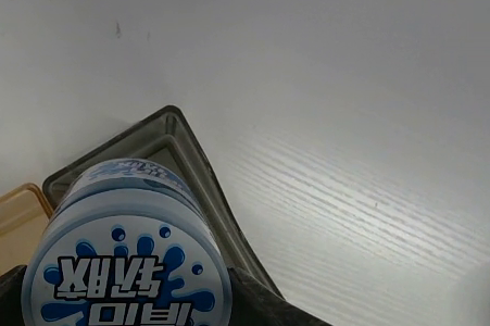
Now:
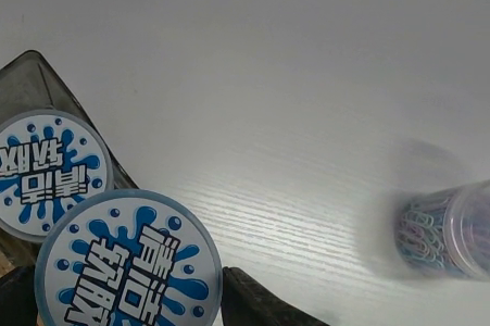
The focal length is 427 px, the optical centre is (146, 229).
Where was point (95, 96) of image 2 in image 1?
[210, 126]
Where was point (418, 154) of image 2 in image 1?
out of view
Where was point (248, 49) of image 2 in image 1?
[380, 91]
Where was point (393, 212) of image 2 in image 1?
out of view
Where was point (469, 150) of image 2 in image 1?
out of view
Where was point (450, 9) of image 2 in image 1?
out of view
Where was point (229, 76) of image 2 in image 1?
[354, 119]
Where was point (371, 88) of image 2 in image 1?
out of view
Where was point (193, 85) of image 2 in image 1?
[314, 125]
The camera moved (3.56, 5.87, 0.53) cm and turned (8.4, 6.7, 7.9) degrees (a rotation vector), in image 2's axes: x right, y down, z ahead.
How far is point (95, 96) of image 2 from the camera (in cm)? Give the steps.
Same point in image 1: (210, 126)
Lens distortion: small
Corrected for the turn = (210, 126) rotated by (-8.4, -6.7, -7.9) degrees = (149, 187)
Disparity in y = 187 - 96 = 91 px
Pixels from centre = 187 - 229 = -42 px
Depth = (focal length * move down - pixels from centre * move ahead) / disparity = (427 * 5.87 - (-42) * 0.53) / 91 = (2506.49 - (-22.26)) / 91 = 2528.75 / 91 = 27.8 cm
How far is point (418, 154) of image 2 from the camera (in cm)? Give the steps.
Same point in image 1: out of view, so can't triangulate
Estimated depth: about 29.1 cm
